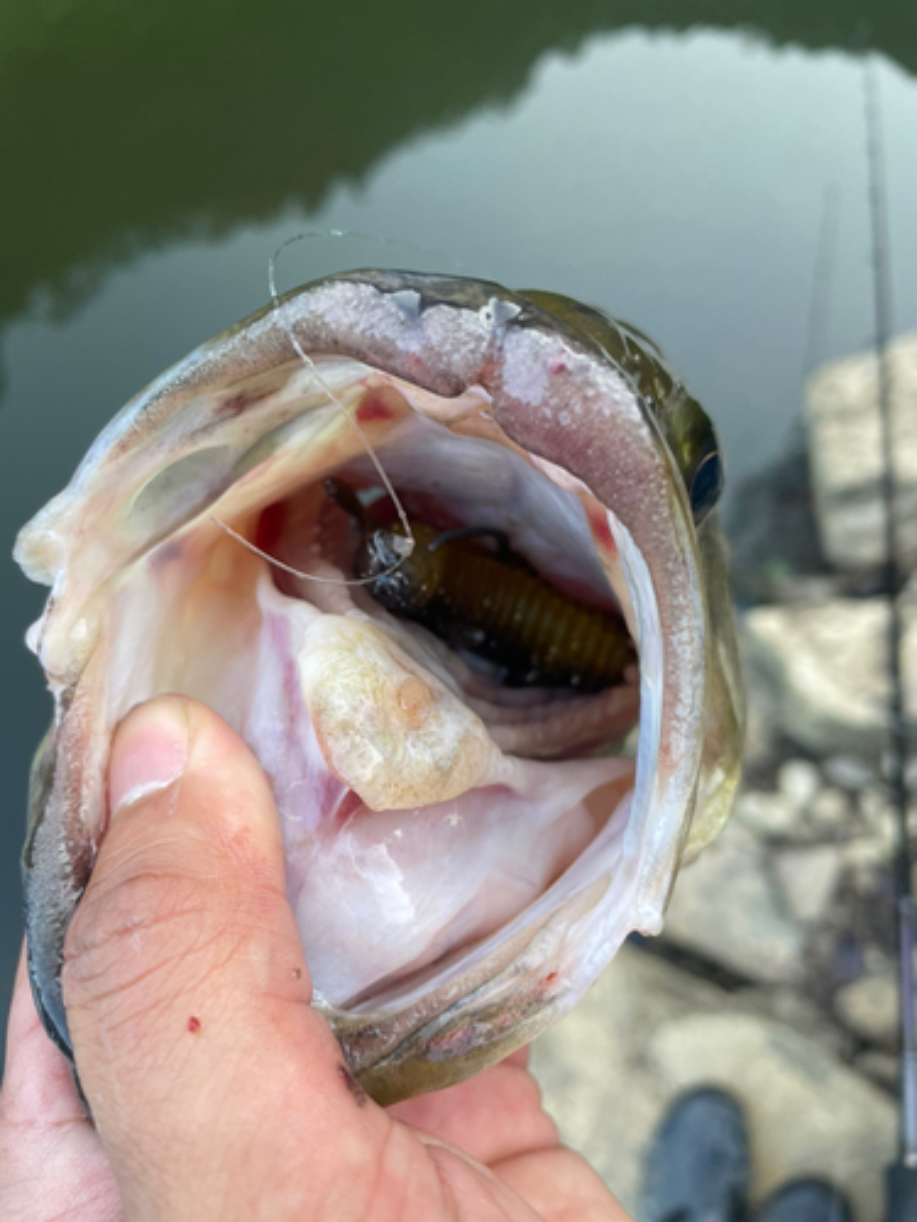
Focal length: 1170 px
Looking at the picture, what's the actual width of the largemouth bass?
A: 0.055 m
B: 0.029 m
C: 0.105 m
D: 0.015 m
C
